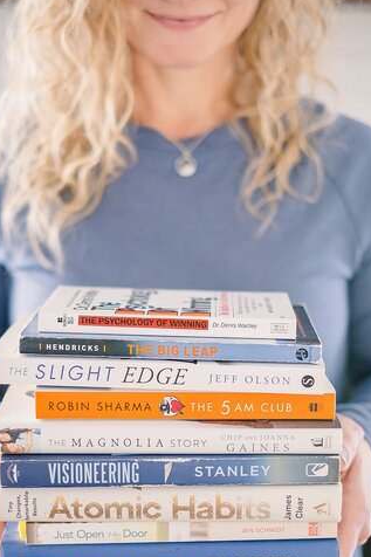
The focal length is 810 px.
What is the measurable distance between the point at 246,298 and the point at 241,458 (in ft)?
0.59

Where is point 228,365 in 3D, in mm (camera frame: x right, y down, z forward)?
(40, 80, 746)

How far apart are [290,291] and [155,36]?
0.36m

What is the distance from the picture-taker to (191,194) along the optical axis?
1065mm

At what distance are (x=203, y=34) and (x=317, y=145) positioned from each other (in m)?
0.22

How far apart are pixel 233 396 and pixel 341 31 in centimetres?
116

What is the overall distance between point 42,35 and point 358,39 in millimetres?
837

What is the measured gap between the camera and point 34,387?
0.80 m

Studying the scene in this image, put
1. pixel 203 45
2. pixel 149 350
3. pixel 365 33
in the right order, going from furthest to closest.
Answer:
pixel 365 33, pixel 203 45, pixel 149 350

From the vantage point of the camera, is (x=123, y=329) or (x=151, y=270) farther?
(x=151, y=270)

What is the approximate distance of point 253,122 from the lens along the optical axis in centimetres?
110

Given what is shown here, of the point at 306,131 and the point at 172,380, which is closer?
the point at 172,380

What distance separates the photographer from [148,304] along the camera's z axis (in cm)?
80

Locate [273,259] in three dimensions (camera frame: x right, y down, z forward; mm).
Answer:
(113, -25, 1048)

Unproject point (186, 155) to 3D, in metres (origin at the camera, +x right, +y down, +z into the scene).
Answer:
(0.00, -0.16, 1.08)

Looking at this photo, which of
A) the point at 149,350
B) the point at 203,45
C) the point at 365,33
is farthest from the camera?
the point at 365,33

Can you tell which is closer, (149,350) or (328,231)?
(149,350)

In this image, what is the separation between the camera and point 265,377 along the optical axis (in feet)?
2.43

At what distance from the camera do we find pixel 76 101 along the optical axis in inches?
43.0

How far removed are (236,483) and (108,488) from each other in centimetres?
12

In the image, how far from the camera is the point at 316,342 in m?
0.75

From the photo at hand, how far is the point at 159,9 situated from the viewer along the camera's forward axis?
0.99 meters

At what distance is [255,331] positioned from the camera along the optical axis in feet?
2.47
